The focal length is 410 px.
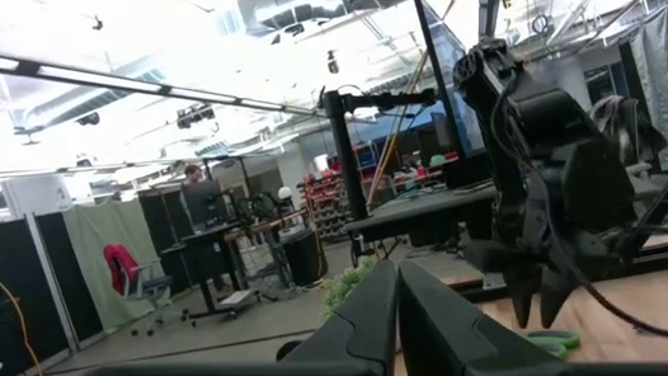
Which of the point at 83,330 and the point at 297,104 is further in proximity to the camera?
the point at 297,104

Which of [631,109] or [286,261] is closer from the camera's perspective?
[631,109]

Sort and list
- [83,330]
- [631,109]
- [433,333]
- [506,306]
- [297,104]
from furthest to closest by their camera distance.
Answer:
[297,104] > [83,330] > [631,109] > [506,306] > [433,333]

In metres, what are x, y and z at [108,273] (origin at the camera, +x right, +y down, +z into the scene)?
(-2.257, 0.864, 4.204)

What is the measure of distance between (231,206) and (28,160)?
2.03 metres

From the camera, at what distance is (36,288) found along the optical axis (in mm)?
3784

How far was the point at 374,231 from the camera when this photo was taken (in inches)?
46.33

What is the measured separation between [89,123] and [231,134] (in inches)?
58.57

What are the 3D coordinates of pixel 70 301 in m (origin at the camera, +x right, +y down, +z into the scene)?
(-2.497, 1.082, 3.975)

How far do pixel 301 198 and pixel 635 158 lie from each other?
125.07 inches

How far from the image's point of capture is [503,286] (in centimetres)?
69.8

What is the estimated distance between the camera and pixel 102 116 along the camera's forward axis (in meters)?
4.69

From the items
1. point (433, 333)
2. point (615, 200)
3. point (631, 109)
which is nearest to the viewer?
point (433, 333)

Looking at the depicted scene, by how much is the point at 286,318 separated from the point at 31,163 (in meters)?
3.10

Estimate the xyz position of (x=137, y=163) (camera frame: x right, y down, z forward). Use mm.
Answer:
(-2227, -277, 4816)

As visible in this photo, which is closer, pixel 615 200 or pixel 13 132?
pixel 615 200

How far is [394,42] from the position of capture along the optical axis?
4.59 m

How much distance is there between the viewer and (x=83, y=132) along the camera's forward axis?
4.57m

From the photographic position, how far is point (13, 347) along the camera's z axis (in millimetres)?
3376

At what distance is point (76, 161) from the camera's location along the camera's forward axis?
14.875ft

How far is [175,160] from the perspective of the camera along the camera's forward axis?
16.309 feet

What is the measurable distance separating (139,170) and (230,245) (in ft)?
5.35

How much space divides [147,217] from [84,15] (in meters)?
1.99
